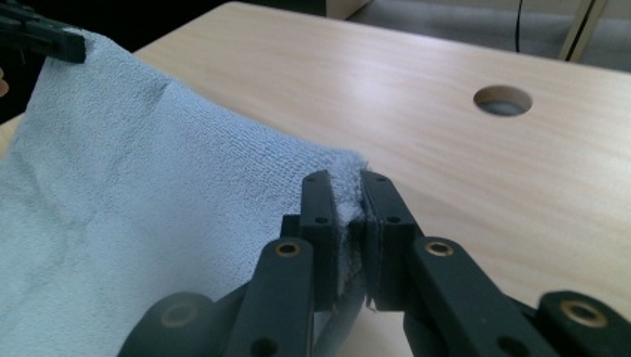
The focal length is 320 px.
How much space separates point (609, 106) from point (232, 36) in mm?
484

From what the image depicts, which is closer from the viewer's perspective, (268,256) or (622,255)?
(268,256)

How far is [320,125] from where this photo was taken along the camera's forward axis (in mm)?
329

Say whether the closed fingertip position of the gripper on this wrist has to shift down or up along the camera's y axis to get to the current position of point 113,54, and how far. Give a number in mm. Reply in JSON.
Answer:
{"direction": "up", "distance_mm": 109}

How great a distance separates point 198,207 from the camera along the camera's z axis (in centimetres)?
19.7

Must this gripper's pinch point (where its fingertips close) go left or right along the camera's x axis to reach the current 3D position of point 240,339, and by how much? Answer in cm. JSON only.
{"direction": "left", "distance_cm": 2.0}

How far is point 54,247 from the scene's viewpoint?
253 millimetres

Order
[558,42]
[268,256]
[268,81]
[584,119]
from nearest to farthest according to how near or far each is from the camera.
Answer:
1. [268,256]
2. [584,119]
3. [268,81]
4. [558,42]

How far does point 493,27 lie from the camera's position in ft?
4.873

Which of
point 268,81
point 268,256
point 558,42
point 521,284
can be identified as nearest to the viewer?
point 268,256

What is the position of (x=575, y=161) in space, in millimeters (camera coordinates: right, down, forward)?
(198, -13, 244)

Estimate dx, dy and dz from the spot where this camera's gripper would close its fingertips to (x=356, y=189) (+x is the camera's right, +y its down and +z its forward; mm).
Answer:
(6, -3, 1)

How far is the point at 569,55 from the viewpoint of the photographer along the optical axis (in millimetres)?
1192

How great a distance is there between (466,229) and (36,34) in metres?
0.363

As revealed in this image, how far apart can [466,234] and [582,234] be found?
0.070 metres

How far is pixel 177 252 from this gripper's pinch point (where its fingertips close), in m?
0.133

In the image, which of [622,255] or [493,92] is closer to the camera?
[622,255]

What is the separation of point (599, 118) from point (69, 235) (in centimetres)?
44.4

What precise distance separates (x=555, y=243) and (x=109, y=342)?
0.281 metres

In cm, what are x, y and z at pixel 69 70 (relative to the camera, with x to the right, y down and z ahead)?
(-21.1, -9.2, 27.6)

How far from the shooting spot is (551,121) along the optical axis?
275 millimetres

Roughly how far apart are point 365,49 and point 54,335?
40.7 centimetres

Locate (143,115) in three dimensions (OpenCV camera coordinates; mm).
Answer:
(-137, -50, 258)

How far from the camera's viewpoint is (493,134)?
10.92 inches

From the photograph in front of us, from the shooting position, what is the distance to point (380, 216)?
80 millimetres

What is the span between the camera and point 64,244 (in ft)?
0.827

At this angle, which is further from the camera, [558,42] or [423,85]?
[558,42]
